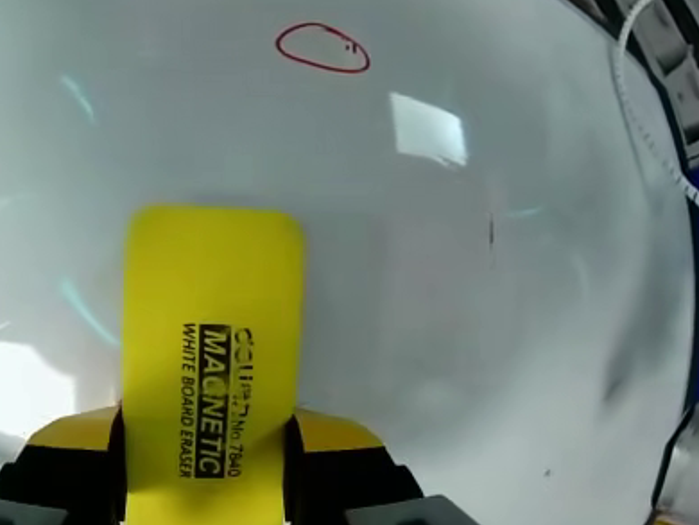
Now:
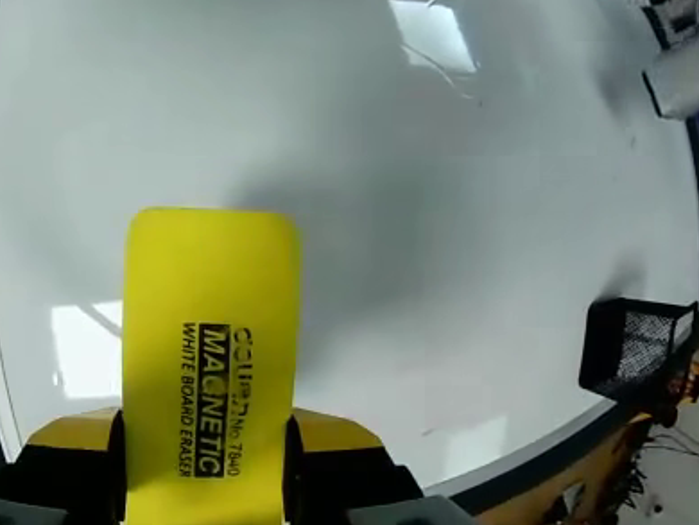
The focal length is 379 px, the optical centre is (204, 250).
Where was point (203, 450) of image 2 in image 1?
moved
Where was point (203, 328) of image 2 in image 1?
moved
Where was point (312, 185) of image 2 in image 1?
out of view
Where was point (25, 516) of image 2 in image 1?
on the gripper
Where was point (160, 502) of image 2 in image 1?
moved
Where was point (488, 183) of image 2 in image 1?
out of view
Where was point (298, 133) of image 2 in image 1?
out of view
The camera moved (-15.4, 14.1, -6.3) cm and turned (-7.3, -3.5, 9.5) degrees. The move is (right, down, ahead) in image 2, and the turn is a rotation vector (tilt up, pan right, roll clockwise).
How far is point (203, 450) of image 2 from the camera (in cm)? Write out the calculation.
Same point in image 1: it moved, so can't triangulate
Depth ≈ 8.7 cm
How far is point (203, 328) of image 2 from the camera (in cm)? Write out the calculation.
Same point in image 1: it moved, so can't triangulate
Depth ≈ 9.2 cm
